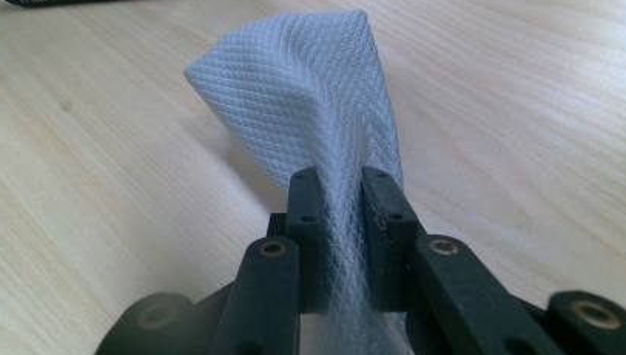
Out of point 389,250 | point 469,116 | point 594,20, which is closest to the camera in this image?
point 389,250

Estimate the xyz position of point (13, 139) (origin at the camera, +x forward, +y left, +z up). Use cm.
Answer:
(16.2, 14.8, 1.9)

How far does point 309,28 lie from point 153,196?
0.323ft

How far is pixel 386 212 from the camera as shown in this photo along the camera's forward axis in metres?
0.08

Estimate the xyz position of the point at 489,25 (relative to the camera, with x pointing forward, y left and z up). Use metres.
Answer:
(0.183, -0.097, 0.083)

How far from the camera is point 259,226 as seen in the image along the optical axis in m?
0.14

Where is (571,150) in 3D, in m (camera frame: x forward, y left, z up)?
(0.153, -0.118, 0.012)

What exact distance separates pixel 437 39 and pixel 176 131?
0.473 ft

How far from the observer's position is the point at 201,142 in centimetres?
15.9

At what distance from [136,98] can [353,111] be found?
0.12m

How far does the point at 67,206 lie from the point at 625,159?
251mm

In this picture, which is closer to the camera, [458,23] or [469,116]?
[469,116]

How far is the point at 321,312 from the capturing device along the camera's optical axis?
0.274 feet

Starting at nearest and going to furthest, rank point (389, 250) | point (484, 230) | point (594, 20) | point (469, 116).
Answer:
point (389, 250) → point (484, 230) → point (469, 116) → point (594, 20)

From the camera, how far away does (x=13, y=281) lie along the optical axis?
0.14 m

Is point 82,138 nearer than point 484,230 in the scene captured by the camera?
No

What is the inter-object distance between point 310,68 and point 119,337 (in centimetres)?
9.7

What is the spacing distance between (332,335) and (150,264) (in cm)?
9.0

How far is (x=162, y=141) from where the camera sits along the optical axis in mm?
160

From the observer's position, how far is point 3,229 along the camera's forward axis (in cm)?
14.4

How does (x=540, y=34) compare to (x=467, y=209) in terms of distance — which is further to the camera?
(x=540, y=34)

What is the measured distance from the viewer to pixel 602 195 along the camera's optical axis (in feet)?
0.47

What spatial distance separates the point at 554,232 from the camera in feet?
0.46
